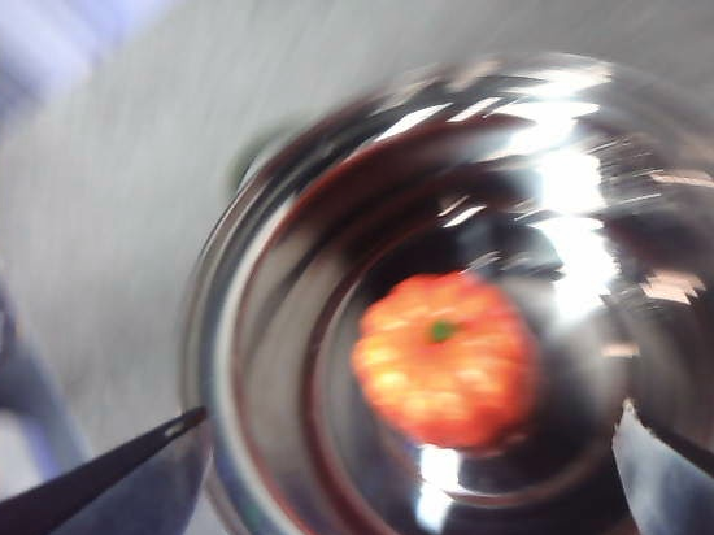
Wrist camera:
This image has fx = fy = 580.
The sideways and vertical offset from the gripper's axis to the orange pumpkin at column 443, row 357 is 0.5 in to the right and 1.3 in down.
